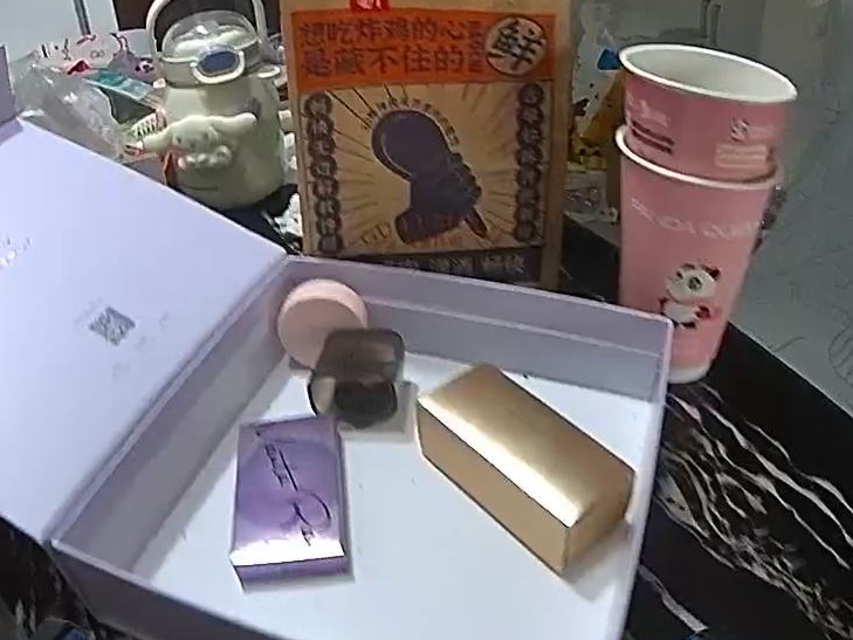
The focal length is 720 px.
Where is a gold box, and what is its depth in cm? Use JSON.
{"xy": [548, 482], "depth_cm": 28.9}
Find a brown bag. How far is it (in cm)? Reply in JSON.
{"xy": [431, 76], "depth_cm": 33.8}
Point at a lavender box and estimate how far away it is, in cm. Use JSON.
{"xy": [61, 330], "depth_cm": 32.2}
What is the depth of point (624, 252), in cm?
35.7
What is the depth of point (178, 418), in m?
0.335
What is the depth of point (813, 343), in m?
0.747
